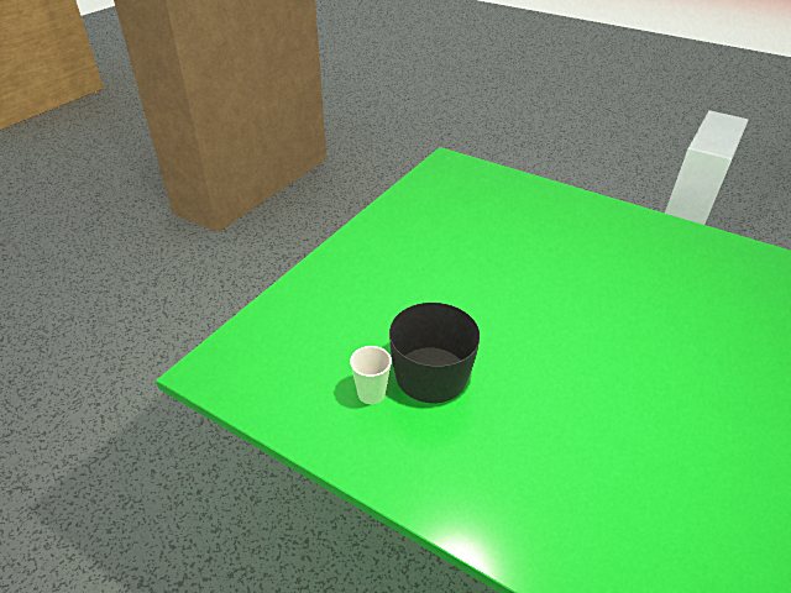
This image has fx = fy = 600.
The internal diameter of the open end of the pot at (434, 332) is 0.171 m.
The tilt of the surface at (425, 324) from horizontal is 84°.
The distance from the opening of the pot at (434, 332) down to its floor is 0.118 m.
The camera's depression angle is 41°.
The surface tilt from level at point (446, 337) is 82°.
